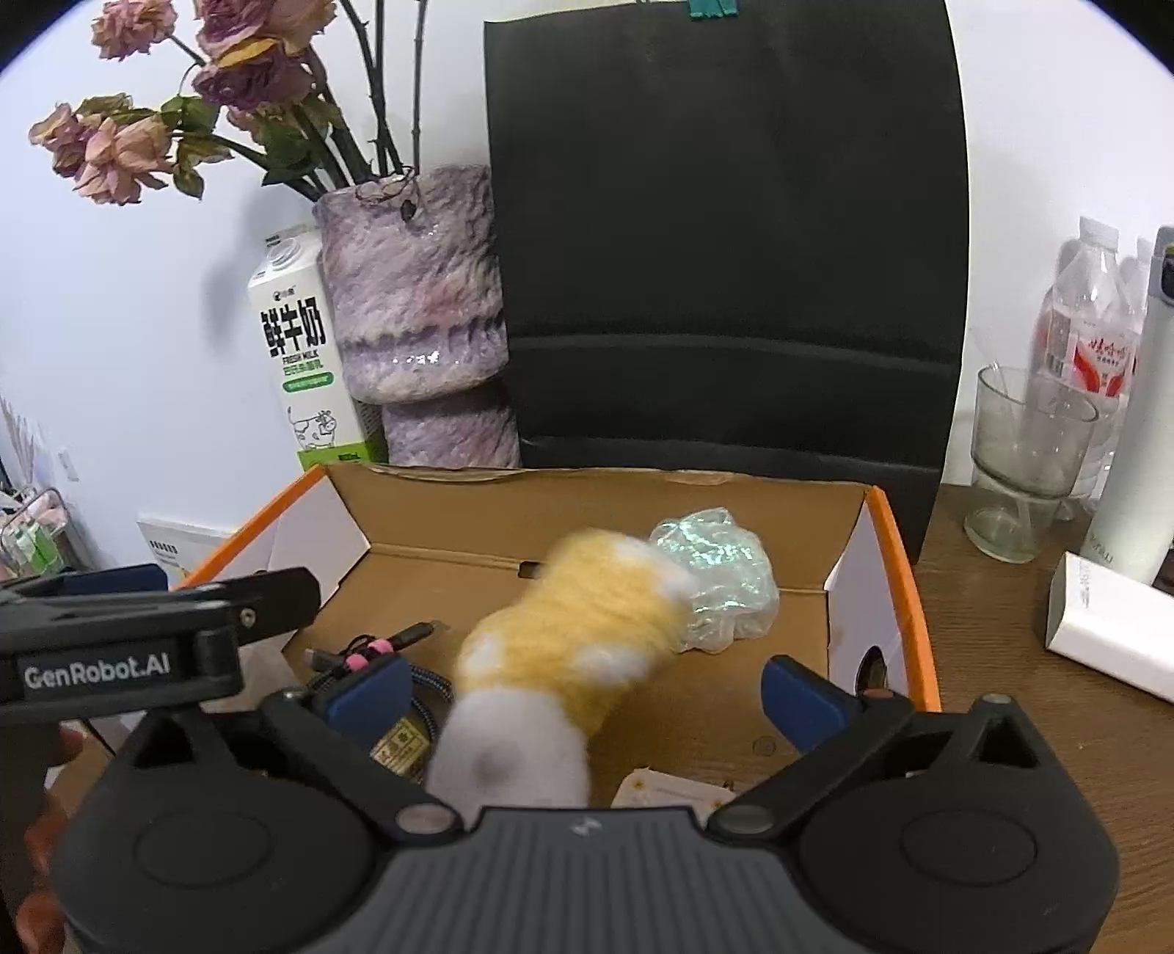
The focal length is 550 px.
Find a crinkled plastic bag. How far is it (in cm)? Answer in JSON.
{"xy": [723, 580], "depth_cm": 23.0}
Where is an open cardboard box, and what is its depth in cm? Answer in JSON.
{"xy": [888, 566], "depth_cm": 19.6}
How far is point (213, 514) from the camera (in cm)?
72.4
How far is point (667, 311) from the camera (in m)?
0.273
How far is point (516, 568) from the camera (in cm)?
32.6
